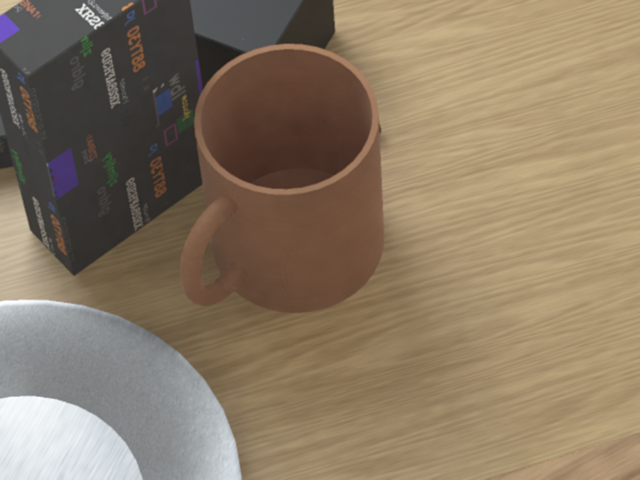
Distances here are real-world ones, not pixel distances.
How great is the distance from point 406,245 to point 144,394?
0.156 metres

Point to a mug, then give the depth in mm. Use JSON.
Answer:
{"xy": [287, 144], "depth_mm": 1310}

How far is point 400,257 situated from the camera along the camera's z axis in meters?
1.301

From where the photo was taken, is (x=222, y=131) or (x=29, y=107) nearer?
(x=29, y=107)

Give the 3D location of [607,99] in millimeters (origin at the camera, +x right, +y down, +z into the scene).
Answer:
(149, -73, 1348)

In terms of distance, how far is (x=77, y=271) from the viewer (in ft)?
4.272

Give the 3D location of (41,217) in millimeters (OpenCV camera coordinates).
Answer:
(-138, -11, 1286)

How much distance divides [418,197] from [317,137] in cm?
6.2

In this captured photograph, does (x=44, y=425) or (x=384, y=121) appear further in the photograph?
(x=384, y=121)

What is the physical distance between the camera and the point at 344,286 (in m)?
1.279

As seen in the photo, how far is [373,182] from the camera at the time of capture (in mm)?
1236

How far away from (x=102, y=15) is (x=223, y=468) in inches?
8.69

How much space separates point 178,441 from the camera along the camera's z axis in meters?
1.237

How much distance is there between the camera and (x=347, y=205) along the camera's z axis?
1.223 metres

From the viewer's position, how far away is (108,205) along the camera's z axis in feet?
4.201

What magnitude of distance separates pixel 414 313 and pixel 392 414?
58mm

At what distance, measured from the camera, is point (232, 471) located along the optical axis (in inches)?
48.03
